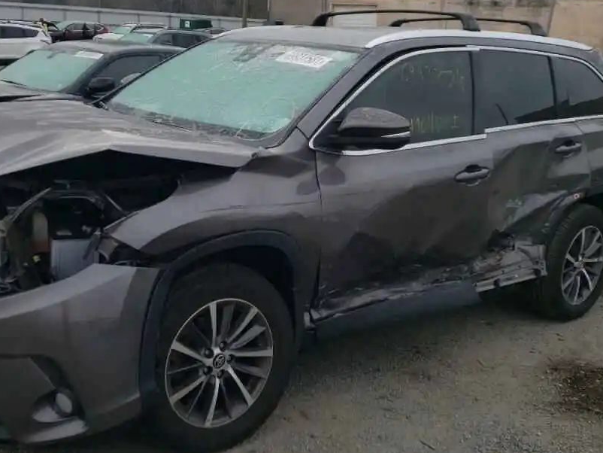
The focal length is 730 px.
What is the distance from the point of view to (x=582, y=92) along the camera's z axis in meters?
5.07

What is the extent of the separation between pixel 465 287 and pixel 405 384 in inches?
25.3

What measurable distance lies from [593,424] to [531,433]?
1.26 feet

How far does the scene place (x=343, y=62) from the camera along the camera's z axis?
3.80m

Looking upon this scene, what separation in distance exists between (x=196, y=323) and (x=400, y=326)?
6.41 feet

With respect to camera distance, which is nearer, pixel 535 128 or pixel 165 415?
pixel 165 415

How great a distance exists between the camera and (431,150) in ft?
13.1

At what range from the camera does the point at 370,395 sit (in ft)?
13.0

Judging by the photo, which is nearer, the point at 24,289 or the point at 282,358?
the point at 24,289

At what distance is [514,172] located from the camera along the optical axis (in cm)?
444

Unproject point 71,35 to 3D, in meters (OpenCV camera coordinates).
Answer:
(-10.65, -8.85, 32.58)

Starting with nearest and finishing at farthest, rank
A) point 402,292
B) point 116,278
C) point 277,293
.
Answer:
point 116,278, point 277,293, point 402,292

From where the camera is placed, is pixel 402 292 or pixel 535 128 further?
pixel 535 128

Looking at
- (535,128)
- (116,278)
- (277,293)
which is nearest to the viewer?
(116,278)

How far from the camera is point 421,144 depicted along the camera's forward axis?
397 centimetres

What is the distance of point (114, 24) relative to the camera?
49.9 m

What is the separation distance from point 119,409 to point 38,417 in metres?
0.31

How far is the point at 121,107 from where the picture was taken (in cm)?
421

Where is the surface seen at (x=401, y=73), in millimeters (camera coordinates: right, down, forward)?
(537, -825, 3937)

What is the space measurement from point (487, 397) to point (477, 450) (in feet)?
1.89

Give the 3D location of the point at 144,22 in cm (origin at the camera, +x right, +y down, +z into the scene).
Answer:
(-1143, -1491, 5168)

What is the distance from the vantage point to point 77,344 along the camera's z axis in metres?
2.64

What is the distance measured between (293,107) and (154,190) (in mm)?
885
